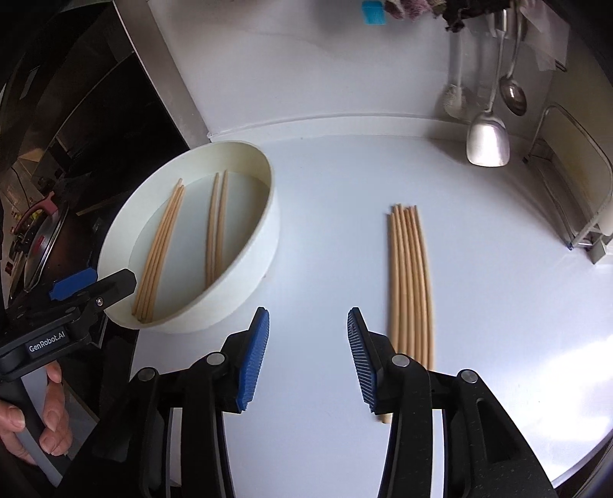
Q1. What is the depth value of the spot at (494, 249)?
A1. Maybe 0.235 meters.

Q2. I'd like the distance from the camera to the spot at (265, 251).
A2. The spot at (265, 251) sits about 0.239 meters away.

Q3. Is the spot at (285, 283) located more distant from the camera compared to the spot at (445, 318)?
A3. Yes

